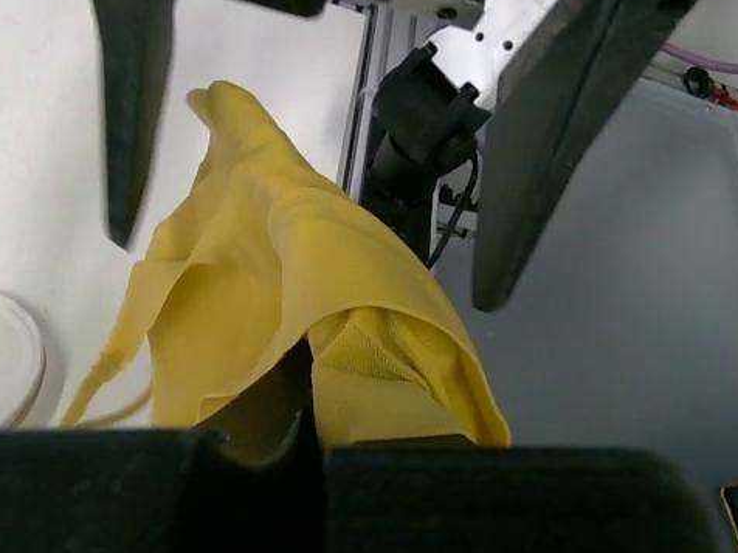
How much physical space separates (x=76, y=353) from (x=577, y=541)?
1.525ft

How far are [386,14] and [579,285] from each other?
1.272 ft

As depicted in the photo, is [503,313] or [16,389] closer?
[16,389]

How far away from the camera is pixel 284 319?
0.348 feet

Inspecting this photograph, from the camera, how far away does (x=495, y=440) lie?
0.102m

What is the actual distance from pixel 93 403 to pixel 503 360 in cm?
33.3

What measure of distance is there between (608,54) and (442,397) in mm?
84

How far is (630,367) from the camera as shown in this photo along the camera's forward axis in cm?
58.1

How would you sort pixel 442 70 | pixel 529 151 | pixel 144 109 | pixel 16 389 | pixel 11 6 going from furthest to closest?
pixel 11 6 > pixel 442 70 > pixel 16 389 > pixel 529 151 > pixel 144 109

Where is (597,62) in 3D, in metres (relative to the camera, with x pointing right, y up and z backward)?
(0.050, 0.046, -0.129)

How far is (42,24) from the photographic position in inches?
22.03

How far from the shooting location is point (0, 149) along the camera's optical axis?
490 millimetres

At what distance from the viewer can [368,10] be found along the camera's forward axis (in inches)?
28.37

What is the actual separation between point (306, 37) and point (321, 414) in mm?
639

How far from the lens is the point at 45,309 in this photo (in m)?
0.445

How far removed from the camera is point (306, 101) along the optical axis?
61.3 centimetres

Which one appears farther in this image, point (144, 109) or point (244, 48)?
point (244, 48)

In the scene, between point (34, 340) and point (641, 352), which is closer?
point (34, 340)

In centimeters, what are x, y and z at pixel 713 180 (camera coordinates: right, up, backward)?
(43.5, 12.1, -75.3)

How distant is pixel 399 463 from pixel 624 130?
801 millimetres

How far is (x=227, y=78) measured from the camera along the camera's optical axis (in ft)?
1.953

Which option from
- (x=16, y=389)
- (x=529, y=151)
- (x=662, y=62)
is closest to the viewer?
(x=529, y=151)

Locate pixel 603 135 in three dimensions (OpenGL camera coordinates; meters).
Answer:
(0.285, 0.171, -0.726)
